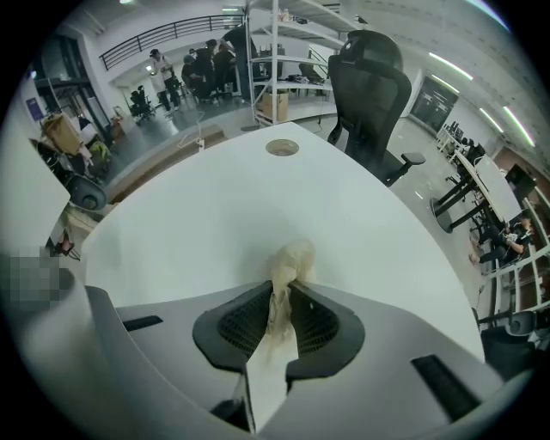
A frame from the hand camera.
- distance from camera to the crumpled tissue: 10.8 cm
